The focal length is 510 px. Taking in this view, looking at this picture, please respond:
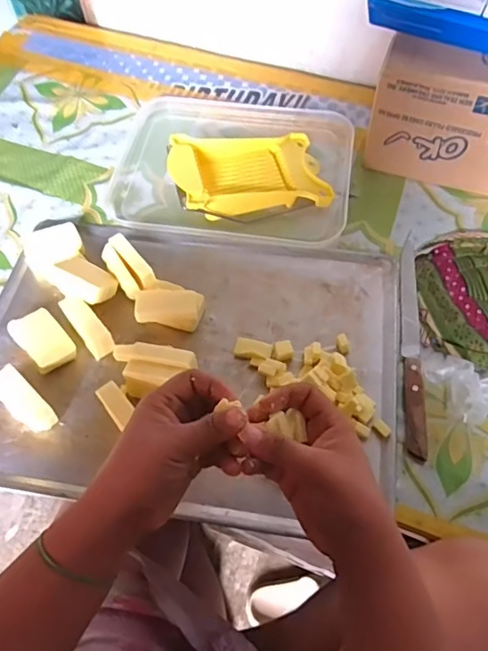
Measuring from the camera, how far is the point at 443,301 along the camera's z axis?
1.863 feet

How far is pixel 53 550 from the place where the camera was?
0.338 metres

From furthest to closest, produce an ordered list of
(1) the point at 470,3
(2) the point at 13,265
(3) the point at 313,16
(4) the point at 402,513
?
(3) the point at 313,16
(2) the point at 13,265
(1) the point at 470,3
(4) the point at 402,513

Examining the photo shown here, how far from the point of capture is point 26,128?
2.433 ft

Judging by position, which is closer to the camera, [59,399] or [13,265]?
[59,399]

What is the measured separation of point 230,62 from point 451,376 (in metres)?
0.612

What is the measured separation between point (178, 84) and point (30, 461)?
0.594m

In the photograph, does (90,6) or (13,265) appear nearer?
(13,265)

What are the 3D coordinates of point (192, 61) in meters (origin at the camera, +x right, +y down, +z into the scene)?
(-0.082, -0.419, 0.811)

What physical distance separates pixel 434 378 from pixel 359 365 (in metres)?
0.076

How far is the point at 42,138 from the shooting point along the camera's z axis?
732 mm

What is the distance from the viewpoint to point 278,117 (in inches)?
29.40

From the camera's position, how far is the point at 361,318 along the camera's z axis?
57.3cm

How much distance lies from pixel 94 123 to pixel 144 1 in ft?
0.872

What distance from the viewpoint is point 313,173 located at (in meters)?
0.659

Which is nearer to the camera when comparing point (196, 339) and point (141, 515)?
point (141, 515)

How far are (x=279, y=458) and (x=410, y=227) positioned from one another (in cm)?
40.3

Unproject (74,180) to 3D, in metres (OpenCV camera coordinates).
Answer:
(-0.231, -0.197, 0.691)

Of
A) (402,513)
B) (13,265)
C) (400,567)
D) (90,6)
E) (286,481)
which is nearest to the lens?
(400,567)

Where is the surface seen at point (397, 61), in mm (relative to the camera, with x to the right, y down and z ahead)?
(171, -293, 566)

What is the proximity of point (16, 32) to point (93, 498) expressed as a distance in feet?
2.763

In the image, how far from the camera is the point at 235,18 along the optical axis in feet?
2.727

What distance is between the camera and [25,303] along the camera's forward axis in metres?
0.595
